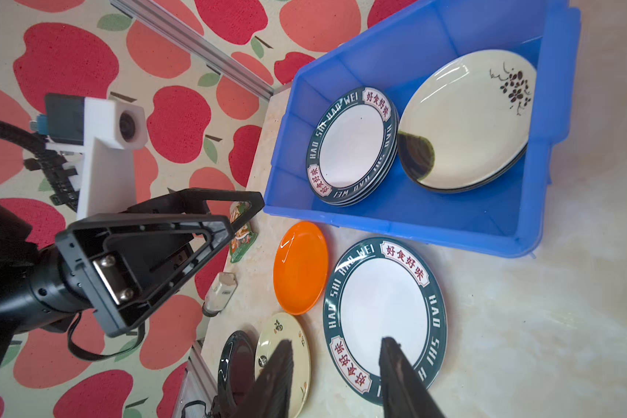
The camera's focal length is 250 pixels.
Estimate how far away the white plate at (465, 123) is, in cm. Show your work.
Physical size ≈ 15.2 cm
Opposite edges: (457, 190), (472, 53)
Size in pixels = √((472 - 457)² + (190 - 53)²) = 138 px
Depth = focal length · physical size / size in pixels = 250 · 15.2 / 138 = 27.5 cm
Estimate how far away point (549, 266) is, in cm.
22.0
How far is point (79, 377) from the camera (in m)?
0.557
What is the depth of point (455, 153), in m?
0.290
